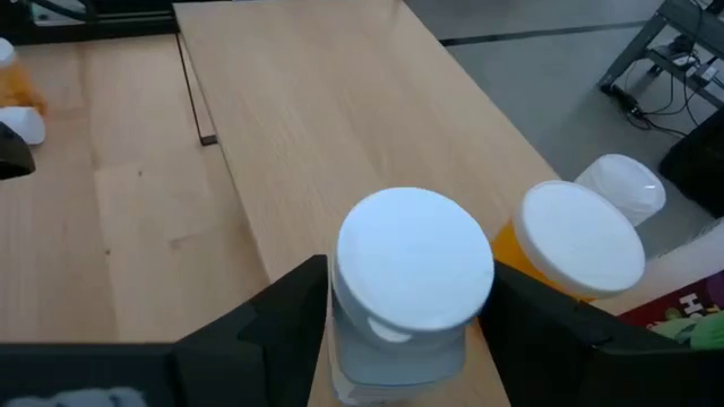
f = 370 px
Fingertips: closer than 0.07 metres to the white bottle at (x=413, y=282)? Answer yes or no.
Yes

